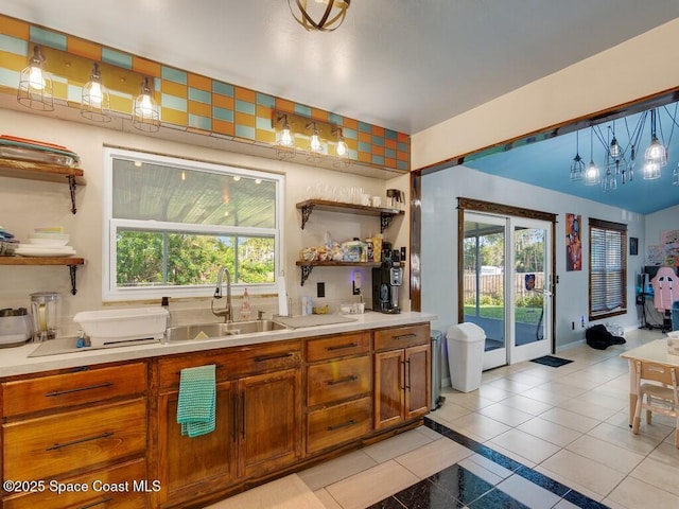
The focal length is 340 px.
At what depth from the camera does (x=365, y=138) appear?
2.97m

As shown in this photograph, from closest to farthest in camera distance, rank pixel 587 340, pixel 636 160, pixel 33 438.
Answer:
pixel 33 438 → pixel 636 160 → pixel 587 340

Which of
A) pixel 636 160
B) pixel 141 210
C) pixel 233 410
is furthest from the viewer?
pixel 636 160

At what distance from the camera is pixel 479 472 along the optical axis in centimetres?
223

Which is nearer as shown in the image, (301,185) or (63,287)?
(63,287)

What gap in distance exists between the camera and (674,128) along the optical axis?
12.8 feet

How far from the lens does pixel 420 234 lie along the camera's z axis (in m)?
3.36

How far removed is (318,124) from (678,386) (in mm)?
3394

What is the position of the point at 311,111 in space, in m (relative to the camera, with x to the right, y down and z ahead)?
(-0.22, -1.14, 2.70)

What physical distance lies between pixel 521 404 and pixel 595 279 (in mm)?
4188

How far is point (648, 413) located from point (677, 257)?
21.3 feet

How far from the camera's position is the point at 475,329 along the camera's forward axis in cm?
370

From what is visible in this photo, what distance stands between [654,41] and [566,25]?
48 centimetres

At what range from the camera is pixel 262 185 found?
2869mm

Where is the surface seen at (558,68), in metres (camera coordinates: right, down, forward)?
(1.39, -1.18, 2.15)

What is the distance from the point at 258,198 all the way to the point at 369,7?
1637 mm

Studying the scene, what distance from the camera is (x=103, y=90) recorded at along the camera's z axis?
1952 mm

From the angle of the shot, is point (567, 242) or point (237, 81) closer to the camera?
point (237, 81)

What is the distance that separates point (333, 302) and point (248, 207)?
1.14m

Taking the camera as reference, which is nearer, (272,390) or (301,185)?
(272,390)

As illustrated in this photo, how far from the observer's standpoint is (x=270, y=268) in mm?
2887

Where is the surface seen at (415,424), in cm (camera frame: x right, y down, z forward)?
(63, 142, 282)

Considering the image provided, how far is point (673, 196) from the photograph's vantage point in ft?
22.2
